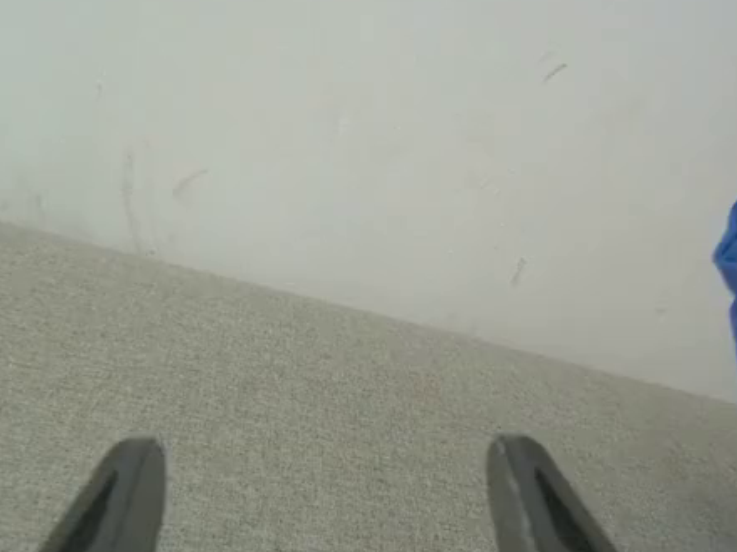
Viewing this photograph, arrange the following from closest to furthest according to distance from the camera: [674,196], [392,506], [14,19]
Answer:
[392,506]
[14,19]
[674,196]

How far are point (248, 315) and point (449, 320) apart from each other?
227 mm

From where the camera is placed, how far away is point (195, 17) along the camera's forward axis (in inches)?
19.89

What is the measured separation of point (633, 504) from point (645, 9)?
313mm

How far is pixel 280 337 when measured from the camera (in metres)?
0.373

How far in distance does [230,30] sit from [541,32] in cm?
18.3

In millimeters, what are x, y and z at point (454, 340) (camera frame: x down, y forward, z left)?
(34, 427, -45)

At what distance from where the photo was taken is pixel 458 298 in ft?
1.909

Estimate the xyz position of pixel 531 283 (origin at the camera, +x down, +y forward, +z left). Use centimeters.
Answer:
(0.6, 57.6, -11.3)

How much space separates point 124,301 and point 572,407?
8.31 inches

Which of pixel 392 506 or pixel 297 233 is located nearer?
pixel 392 506

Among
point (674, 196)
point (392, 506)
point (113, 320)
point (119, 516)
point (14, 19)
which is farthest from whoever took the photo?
point (674, 196)

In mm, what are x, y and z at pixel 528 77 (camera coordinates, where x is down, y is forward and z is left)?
(-118, 520, -96)

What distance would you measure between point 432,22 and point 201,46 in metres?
0.138

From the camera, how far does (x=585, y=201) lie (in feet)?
1.812

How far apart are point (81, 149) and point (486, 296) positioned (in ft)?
0.937

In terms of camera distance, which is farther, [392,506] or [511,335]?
[511,335]

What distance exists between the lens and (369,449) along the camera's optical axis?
29.9cm

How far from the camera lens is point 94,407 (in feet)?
0.914

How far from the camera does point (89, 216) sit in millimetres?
558

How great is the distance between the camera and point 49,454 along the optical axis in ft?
0.822

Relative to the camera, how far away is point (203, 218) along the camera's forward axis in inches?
22.01

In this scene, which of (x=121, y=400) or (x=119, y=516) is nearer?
(x=119, y=516)
